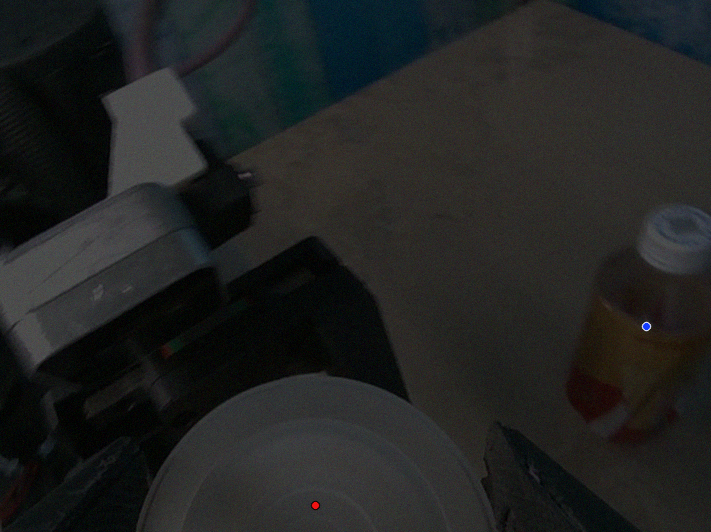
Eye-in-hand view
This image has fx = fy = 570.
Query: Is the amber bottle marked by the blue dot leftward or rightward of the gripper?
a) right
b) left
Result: a
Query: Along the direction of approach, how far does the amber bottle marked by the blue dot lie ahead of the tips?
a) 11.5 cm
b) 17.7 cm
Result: b
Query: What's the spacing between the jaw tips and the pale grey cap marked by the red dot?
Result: 1.0 cm
